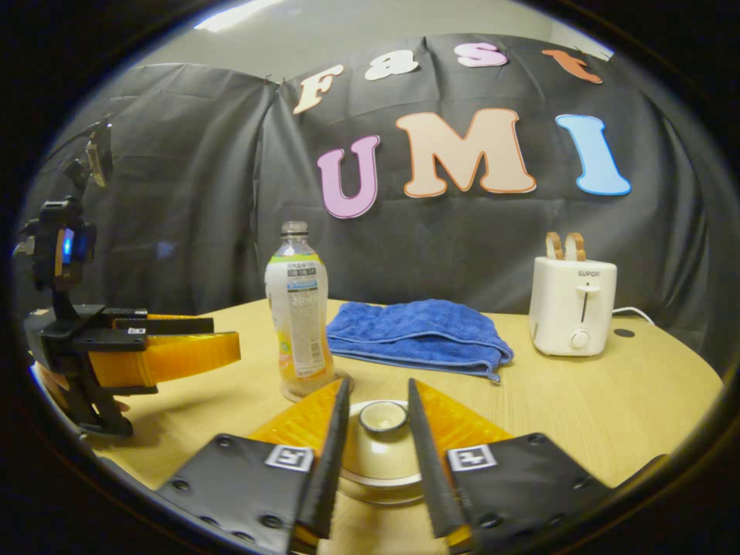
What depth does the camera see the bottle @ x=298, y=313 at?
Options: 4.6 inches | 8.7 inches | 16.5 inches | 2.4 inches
8.7 inches
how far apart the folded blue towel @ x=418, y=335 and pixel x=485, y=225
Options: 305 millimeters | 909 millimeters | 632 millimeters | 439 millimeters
439 millimeters
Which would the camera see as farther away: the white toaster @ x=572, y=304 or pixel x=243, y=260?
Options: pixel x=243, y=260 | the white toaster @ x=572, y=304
pixel x=243, y=260
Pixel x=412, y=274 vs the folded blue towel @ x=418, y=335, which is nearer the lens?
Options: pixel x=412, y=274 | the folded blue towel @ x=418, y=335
the folded blue towel @ x=418, y=335
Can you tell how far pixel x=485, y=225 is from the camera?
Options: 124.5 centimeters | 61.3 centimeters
61.3 centimeters
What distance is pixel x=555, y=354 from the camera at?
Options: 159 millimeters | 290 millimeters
290 millimeters
